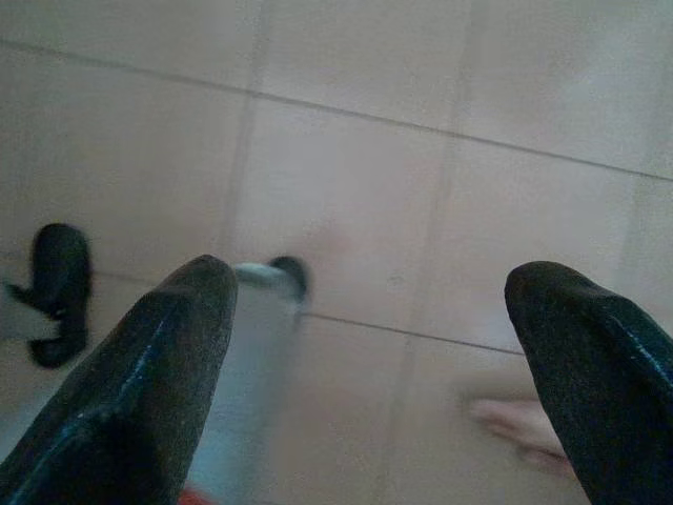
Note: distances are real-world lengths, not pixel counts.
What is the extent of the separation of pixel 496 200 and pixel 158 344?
2.043ft

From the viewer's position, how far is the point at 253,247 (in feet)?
2.008

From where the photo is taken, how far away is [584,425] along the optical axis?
0.242 feet

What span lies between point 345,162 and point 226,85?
19.6cm

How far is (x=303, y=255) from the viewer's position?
0.617 metres

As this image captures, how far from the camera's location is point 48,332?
22.77 inches

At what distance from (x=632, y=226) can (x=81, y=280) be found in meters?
0.801

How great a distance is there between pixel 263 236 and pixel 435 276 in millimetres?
258

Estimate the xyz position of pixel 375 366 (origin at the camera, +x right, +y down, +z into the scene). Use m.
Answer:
(0.058, 0.177, 0.632)

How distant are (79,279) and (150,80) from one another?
294 millimetres

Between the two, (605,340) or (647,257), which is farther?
(647,257)

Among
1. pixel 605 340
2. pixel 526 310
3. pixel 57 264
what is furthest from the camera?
pixel 57 264

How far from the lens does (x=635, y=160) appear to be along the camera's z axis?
0.630 meters

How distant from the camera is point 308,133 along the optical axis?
60.6 cm

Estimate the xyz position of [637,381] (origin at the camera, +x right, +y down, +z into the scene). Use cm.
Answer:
(4.3, 1.9, 6.1)

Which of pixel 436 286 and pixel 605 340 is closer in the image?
pixel 605 340

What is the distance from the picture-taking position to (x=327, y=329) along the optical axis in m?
0.623

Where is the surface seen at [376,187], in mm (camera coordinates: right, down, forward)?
(57, -84, 615)

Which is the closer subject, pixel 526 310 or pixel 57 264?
pixel 526 310

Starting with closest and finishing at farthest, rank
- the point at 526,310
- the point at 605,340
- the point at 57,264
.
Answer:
the point at 605,340 → the point at 526,310 → the point at 57,264

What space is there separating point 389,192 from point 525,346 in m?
0.532

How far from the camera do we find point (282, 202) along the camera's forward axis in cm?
61.1

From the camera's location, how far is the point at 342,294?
62.4 cm
